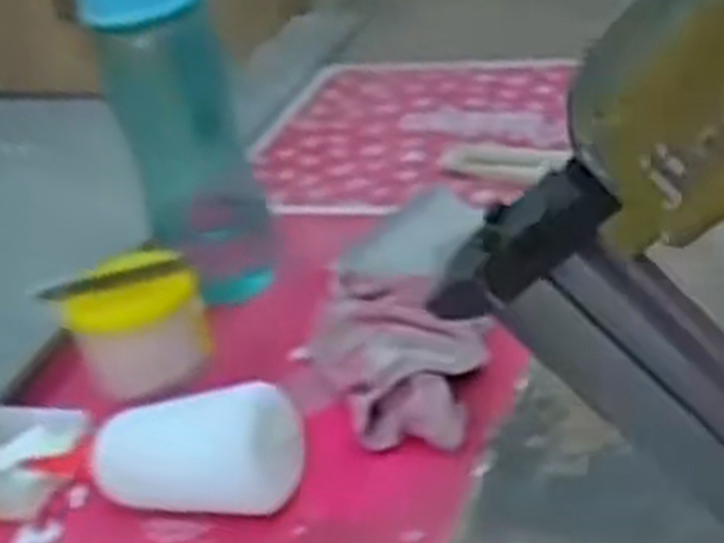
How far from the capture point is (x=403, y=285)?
2.406 feet

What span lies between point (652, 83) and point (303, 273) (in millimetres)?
596

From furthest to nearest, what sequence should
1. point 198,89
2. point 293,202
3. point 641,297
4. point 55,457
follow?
point 293,202
point 198,89
point 55,457
point 641,297

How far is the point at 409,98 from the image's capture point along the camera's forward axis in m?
1.065

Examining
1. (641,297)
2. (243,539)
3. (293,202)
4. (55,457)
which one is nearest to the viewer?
(641,297)

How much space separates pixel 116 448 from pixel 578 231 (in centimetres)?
38.4

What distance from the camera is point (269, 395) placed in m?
0.634

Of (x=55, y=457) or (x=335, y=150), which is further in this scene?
(x=335, y=150)

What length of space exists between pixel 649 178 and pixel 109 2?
1.726 ft

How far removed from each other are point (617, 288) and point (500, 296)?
0.099 ft

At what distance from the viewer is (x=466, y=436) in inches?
24.90

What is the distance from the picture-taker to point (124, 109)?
775 millimetres

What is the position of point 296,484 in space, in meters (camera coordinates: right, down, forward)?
(-0.033, 0.108, 0.614)

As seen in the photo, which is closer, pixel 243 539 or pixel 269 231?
pixel 243 539

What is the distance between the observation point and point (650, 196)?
0.268 m

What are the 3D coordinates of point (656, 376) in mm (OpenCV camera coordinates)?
(79, 28, 318)

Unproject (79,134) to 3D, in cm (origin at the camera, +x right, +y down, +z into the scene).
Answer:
(-25.2, -12.1, 113.5)

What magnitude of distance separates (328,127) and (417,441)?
46.2cm

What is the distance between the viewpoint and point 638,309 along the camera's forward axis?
12.18 inches

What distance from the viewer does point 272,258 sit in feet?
2.787

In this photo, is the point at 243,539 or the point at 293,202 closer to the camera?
the point at 243,539

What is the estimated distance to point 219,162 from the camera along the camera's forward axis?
834 millimetres

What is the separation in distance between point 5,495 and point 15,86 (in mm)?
672
